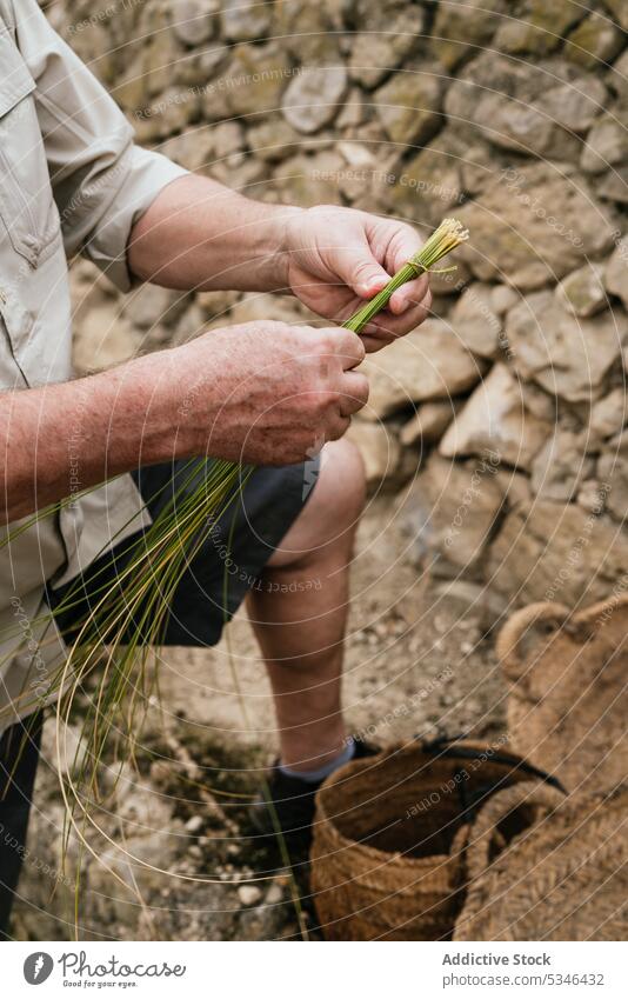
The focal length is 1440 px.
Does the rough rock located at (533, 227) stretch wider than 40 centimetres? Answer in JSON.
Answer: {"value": false}
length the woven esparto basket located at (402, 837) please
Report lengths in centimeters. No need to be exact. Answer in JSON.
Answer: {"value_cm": 35}
